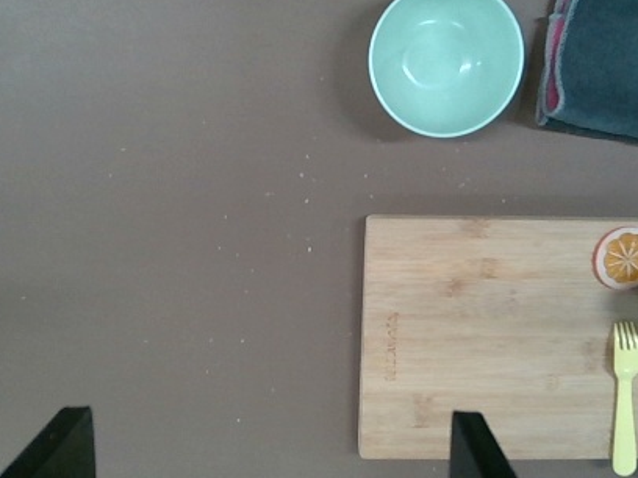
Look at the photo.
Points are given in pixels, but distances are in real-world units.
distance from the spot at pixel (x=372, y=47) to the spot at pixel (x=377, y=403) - 12.8 inches.
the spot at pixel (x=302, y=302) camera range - 22.2 inches.
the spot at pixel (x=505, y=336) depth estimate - 22.0 inches.
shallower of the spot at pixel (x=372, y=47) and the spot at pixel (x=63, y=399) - The spot at pixel (x=372, y=47).
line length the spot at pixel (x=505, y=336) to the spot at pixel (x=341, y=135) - 9.4 inches.
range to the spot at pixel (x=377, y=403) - 22.7 inches.
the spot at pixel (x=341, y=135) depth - 20.7 inches.
